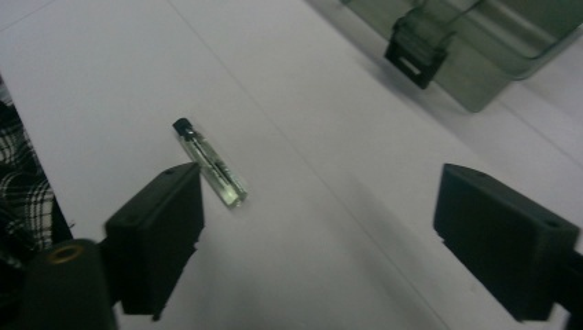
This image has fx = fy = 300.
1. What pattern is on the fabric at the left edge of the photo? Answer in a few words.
Black and white plaid
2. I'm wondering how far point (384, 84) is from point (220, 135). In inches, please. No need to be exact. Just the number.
3
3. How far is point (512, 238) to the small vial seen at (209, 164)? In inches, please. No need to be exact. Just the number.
5
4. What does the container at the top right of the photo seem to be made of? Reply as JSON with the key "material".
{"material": "plastic"}
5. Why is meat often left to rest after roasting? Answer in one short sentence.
Resting helps the meat keep more of its juices when it is cut.
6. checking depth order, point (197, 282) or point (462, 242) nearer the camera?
point (462, 242)
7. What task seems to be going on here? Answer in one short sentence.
The gripper seems to be getting ready to pick up the small clear tube with a dark end, perhaps to put it in the container.
